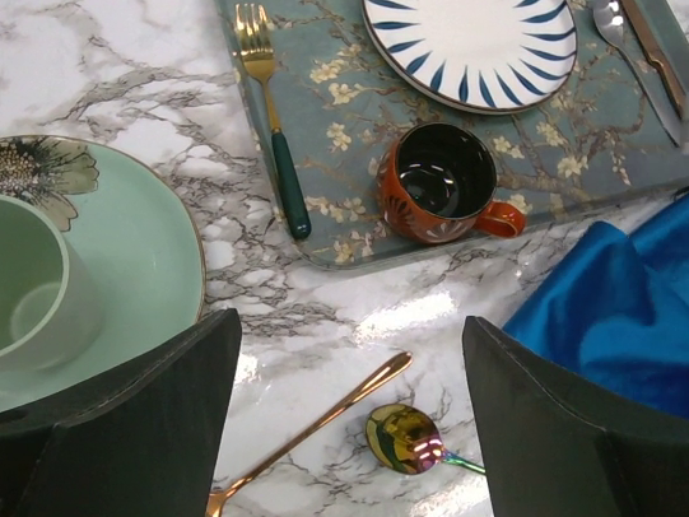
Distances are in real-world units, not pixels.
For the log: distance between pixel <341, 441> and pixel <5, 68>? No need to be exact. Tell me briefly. Straight line: 0.36 m.
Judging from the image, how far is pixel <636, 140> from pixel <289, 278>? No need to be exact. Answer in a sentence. My estimate is 0.35 m.
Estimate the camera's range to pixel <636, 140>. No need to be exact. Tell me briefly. About 0.45 m from the camera.
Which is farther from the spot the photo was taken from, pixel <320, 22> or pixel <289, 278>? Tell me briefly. Looks like pixel <320, 22>.
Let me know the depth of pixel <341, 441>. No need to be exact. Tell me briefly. Approximately 0.33 m.
